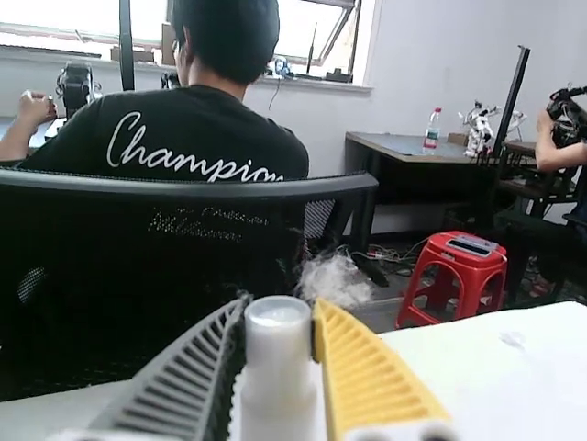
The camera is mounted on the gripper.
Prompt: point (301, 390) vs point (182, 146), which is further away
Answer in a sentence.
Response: Measured from the camera, the farther of point (301, 390) and point (182, 146) is point (182, 146).

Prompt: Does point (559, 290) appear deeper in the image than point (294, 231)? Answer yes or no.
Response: Yes.

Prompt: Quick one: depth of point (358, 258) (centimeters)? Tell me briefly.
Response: The camera depth at point (358, 258) is 260.2 cm.

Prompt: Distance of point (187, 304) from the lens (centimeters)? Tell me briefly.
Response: Point (187, 304) is at a depth of 61.1 cm.

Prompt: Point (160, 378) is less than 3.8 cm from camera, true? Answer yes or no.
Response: No.

